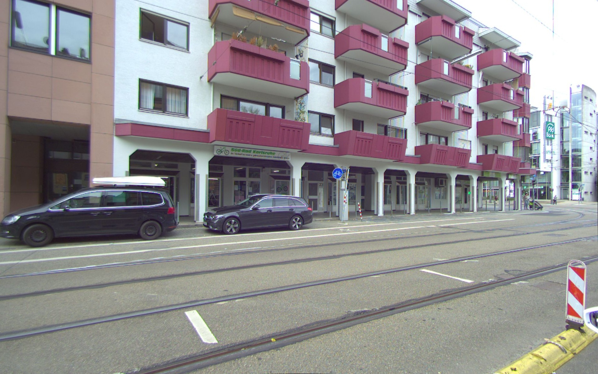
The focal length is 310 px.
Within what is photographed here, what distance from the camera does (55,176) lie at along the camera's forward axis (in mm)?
19142

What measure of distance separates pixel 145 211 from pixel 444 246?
9.28 metres

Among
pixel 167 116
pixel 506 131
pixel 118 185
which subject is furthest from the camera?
pixel 506 131

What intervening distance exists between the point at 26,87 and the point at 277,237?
9.94m

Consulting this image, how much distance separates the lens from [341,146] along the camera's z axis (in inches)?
670

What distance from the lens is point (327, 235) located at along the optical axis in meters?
10.5

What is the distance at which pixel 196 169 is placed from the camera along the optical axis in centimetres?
1364

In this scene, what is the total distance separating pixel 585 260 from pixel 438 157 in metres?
15.3

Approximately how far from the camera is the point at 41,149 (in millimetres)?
14605

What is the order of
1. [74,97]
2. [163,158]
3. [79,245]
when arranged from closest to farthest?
[79,245]
[74,97]
[163,158]

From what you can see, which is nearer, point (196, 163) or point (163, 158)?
point (196, 163)

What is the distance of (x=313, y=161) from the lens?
57.6 ft

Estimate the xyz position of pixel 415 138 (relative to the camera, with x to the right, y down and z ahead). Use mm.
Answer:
(8161, -3487, 21901)

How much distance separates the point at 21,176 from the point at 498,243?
61.2 ft

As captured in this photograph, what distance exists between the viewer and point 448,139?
24.1m

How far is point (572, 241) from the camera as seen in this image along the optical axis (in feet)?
30.6

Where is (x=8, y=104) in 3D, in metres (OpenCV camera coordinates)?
(-9.78, -2.73, 10.25)

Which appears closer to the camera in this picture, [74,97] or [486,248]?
[486,248]

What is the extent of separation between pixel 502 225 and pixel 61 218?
16826 mm

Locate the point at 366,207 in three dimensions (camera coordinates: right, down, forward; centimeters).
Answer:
(535, 144, 2525)

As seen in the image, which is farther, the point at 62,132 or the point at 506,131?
the point at 506,131

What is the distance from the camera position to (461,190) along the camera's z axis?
106 feet

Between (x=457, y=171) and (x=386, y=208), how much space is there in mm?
6491
